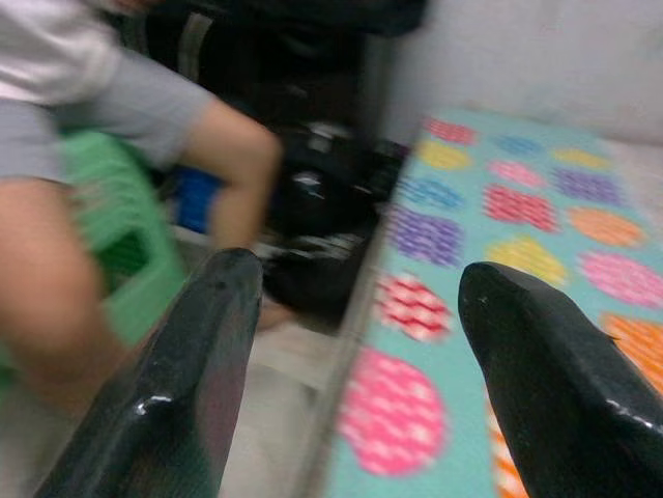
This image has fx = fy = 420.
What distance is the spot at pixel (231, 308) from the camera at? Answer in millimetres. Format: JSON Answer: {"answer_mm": 74}
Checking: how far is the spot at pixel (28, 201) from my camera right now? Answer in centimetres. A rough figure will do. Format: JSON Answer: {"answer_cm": 50}
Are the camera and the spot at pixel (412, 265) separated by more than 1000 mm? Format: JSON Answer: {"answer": false}
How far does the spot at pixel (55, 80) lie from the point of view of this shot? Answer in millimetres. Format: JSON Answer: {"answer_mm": 607}
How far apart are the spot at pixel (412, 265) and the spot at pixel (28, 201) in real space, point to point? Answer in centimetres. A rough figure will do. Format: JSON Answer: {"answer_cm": 52}
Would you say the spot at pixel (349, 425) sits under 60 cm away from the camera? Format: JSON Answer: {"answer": true}
